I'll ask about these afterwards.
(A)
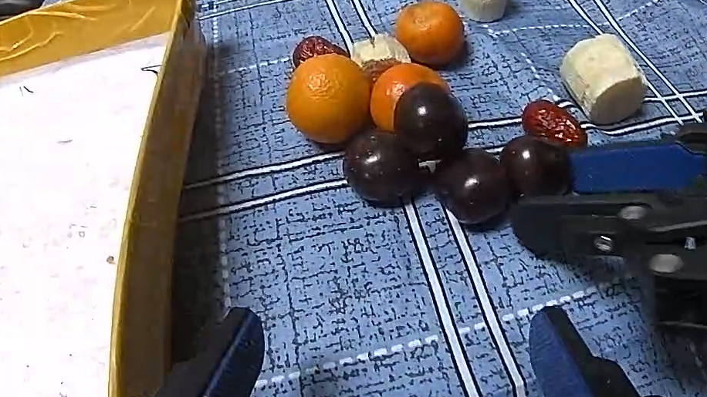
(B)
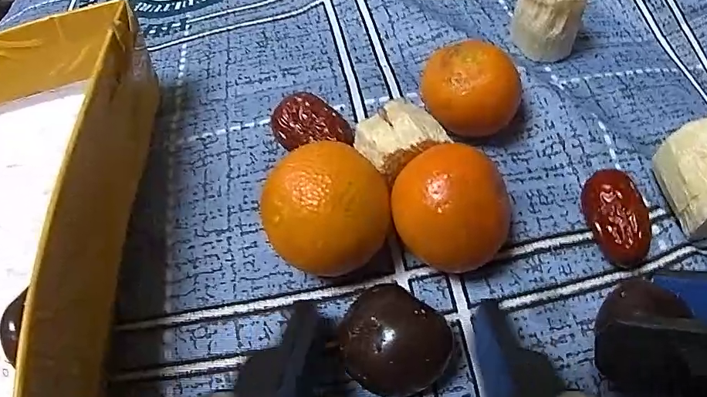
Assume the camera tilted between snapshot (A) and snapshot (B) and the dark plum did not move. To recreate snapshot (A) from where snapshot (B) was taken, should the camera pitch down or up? Down
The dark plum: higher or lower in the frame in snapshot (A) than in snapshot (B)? Higher
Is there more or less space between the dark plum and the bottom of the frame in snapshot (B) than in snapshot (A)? Less
